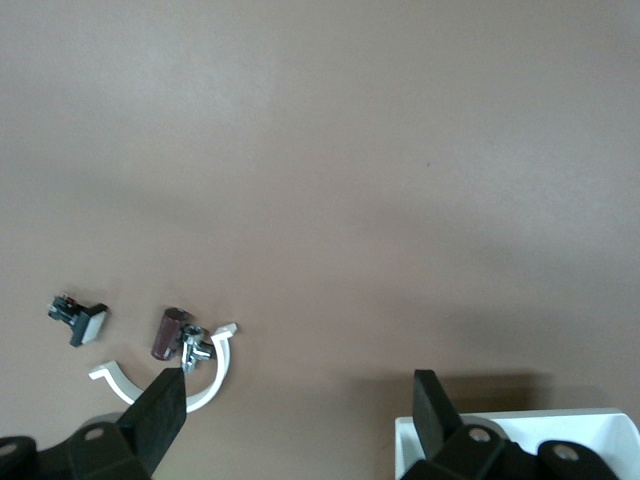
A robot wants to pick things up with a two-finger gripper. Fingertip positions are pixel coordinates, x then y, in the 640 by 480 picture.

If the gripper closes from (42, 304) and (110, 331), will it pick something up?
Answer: Yes

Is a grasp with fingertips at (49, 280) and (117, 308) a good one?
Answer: No

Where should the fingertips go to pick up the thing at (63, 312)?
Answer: [[81, 293], [87, 349]]

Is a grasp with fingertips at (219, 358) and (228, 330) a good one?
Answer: No

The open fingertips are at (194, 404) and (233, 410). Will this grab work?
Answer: No

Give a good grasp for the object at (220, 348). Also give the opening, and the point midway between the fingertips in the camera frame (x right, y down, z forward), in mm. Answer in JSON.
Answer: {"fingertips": [[211, 363], [235, 371]], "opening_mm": 33, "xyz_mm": [-129, 160, 502]}

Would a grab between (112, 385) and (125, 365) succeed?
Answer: Yes

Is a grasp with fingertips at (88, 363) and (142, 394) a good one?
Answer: Yes

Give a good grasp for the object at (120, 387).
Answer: [[111, 391], [126, 358]]

